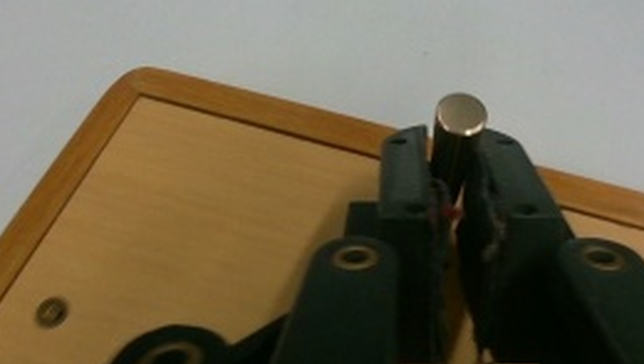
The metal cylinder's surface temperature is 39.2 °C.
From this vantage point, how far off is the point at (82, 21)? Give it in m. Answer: about 0.187 m
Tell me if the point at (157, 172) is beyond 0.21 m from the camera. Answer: no
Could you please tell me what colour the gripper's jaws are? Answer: The gripper's jaws are black.
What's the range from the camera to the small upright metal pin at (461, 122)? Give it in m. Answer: about 0.084 m
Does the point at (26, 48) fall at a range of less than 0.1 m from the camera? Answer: no
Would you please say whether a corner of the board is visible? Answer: Yes, it is.
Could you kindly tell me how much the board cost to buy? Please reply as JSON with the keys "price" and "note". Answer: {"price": null, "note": "The photo doesn't show what the board cost, so I can't tell."}
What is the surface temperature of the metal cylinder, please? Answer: The metal cylinder's surface temperature is 39.2 °C.
